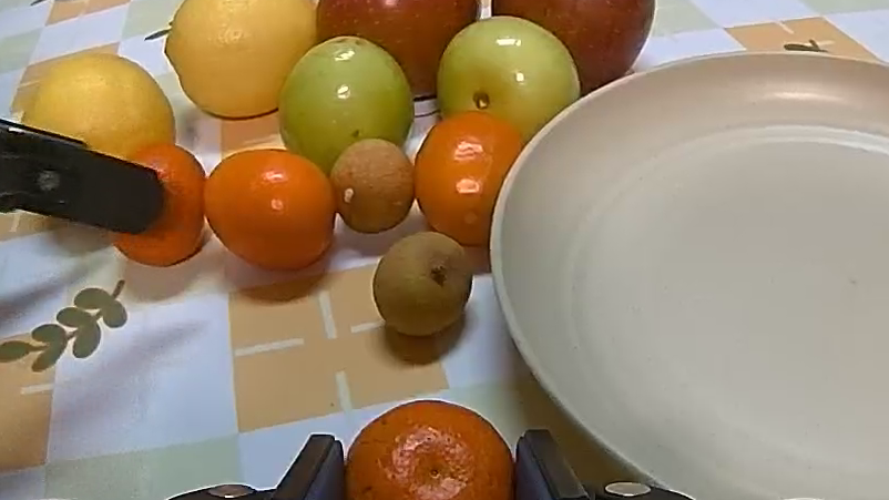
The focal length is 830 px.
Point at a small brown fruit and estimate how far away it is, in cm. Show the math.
Pixel: (371, 174)
Endpoints: (364, 139), (384, 231)
Apparent size = √((384 - 364)² + (231 - 139)²) = 94 px
True size ≈ 2.9 cm
Distance = focal length · true size / apparent size = 830 · 2.9 / 94 = 25.6 cm
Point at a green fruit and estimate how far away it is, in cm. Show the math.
Pixel: (347, 94)
Endpoints: (279, 124), (405, 77)
Apparent size = √((405 - 279)² + (124 - 77)²) = 134 px
True size ≈ 4.5 cm
Distance = focal length · true size / apparent size = 830 · 4.5 / 134 = 27.9 cm
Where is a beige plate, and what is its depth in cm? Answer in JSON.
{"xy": [778, 274], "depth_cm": 22.1}
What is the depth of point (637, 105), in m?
0.265
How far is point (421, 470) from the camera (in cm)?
14.0
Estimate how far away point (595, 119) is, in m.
0.258
